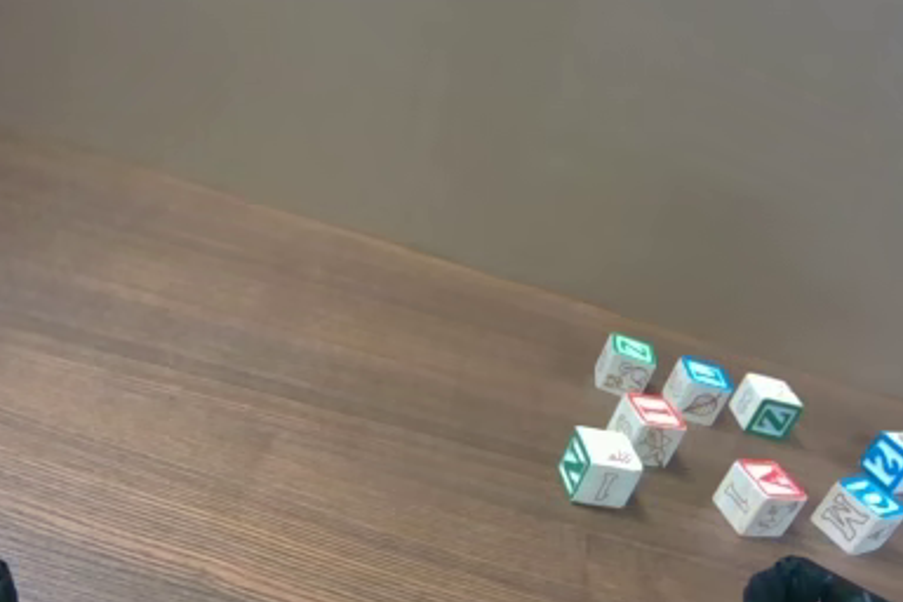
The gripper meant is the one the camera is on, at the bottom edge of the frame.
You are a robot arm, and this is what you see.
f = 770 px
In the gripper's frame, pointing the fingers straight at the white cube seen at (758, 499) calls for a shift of 193 mm to the right and 190 mm down.
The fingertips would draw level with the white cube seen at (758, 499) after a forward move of 256 mm.
